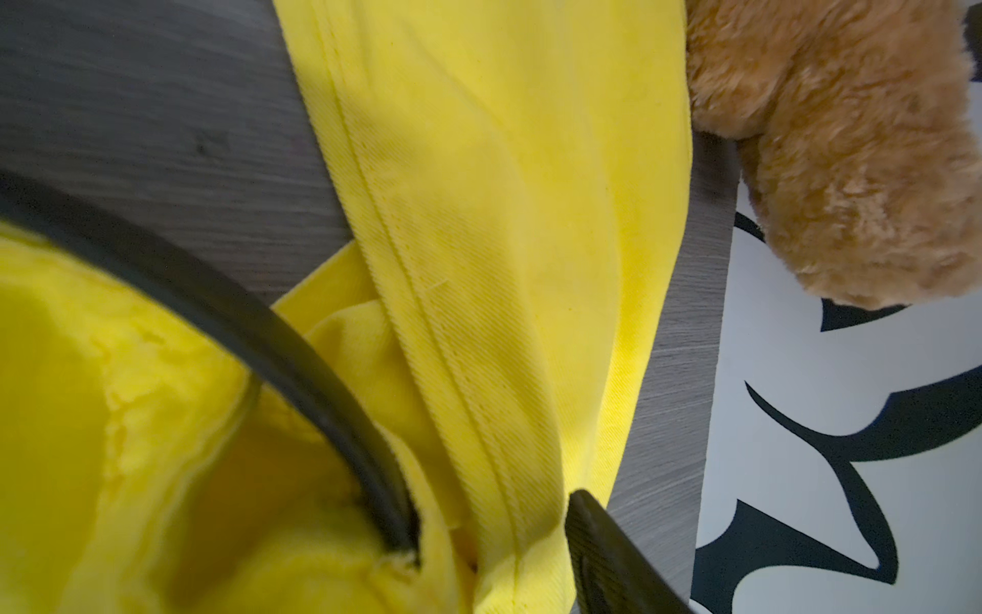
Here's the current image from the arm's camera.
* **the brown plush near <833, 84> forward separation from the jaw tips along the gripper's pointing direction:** 3.8 in
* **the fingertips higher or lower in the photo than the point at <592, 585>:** higher
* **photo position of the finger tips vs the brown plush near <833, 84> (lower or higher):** lower
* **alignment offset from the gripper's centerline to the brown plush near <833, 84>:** 5.5 in to the right and 4.0 in up
